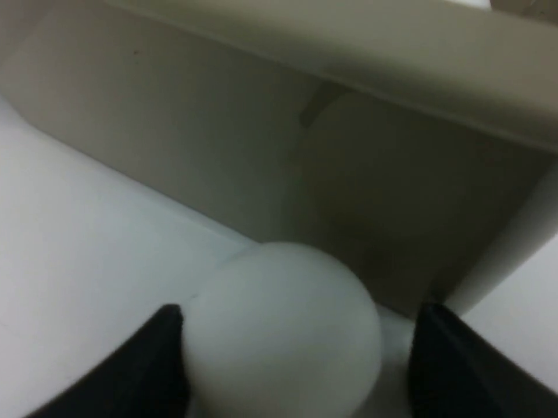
Prompt: Compare the depth of the sixth ball at (281, 331) and the point at (15, 179). Which is farther?
Response: point at (15, 179)

Prompt: What's the distance to the point at (206, 41) from the camera position? Measure in cm. A rough figure will do.
Response: 8

Prompt: Report the depth value at the point at (435, 314). Measure in cm. A rough figure will do.
Response: 11

Prompt: Distance from the sixth ball at (281, 331) to the point at (315, 137)? Measure in cm. A rough figure will do.
Response: 4

